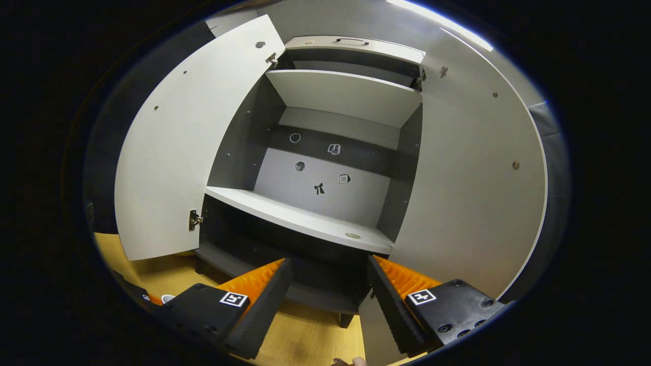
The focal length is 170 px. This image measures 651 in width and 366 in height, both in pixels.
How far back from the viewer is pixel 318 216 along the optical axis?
457mm

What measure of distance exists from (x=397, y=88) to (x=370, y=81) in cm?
7.7

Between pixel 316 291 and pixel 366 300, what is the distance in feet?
0.485

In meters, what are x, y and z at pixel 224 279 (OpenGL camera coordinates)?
(-0.335, -0.340, -0.366)

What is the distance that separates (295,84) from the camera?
16.93 inches

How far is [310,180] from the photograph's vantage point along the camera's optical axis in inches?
22.40

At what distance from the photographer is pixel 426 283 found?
0.076 metres

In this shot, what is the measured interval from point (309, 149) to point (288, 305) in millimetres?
578

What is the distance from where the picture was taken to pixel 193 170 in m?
0.272

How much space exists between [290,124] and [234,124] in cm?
26.9

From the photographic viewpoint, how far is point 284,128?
1.945ft

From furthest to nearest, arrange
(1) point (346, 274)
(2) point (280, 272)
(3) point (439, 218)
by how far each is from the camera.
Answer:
(1) point (346, 274) > (3) point (439, 218) > (2) point (280, 272)

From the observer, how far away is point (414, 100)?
1.158 feet

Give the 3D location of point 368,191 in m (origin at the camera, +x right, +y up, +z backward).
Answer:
(0.145, -0.016, -0.548)

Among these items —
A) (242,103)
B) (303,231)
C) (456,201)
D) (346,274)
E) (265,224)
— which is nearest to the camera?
(456,201)

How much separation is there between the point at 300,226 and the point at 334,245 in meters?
0.303

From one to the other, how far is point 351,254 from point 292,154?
18.54 inches

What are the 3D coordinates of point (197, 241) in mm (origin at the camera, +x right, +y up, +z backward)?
(-354, -166, -311)

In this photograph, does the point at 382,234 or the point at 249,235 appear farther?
the point at 249,235

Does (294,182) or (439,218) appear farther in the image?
(294,182)

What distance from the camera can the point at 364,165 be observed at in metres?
0.555

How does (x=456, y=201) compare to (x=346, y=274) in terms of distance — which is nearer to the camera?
(x=456, y=201)

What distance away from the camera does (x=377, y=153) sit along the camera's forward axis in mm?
553
